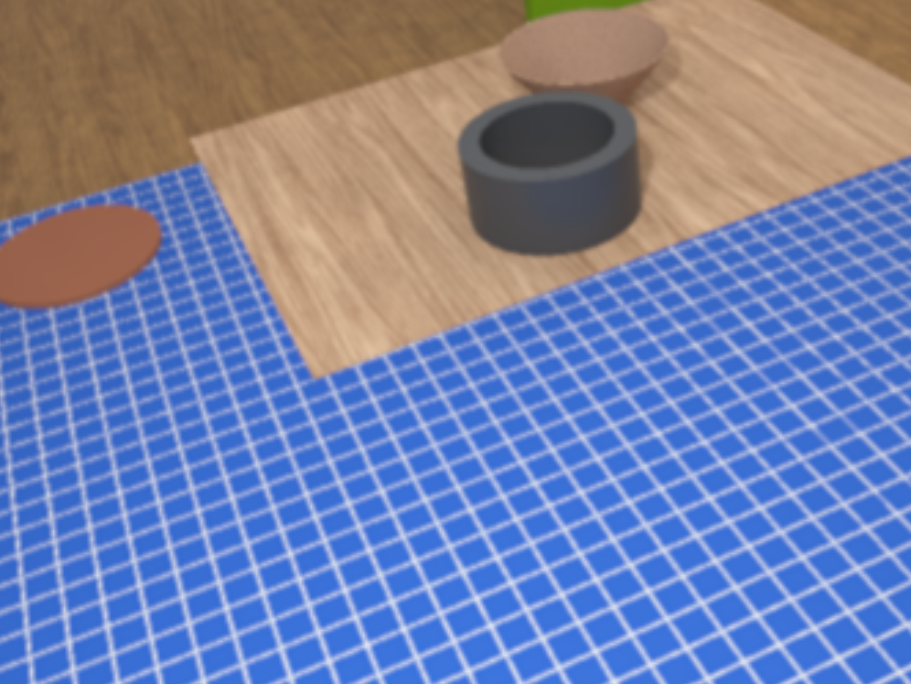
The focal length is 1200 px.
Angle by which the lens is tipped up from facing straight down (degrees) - 52 deg
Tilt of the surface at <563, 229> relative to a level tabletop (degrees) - 90 deg
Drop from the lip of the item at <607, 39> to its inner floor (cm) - 3.9cm
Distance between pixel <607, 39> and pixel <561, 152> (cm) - 13.2cm
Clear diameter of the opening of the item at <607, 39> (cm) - 10.8cm
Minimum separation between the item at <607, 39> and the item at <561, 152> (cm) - 2.1cm
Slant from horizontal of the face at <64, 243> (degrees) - 0 deg
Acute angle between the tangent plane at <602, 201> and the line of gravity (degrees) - 0 deg
